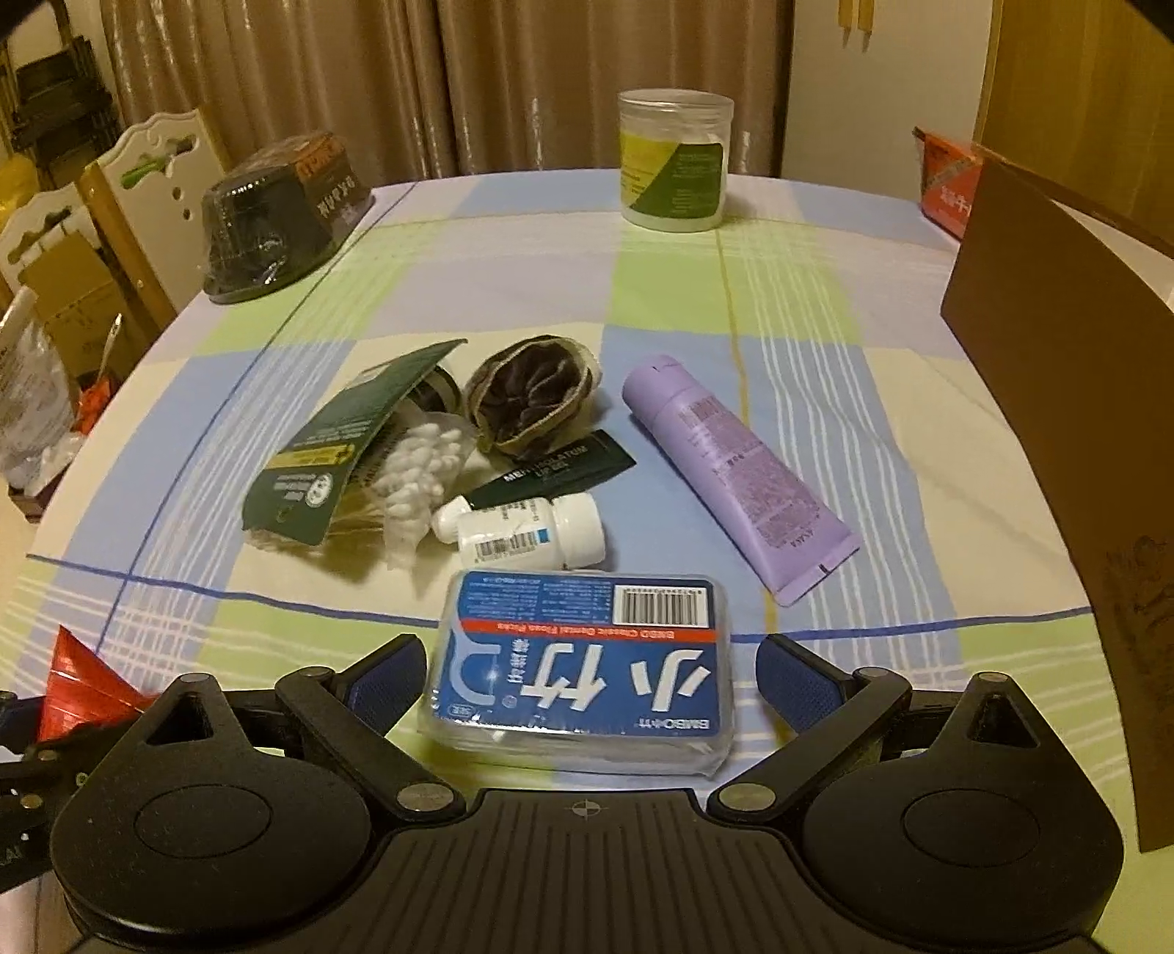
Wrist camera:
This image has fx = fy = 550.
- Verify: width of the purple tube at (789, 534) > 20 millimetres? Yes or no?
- yes
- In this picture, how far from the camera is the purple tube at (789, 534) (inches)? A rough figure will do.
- approx. 7 inches
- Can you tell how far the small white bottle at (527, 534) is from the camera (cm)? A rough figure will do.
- approx. 18 centimetres
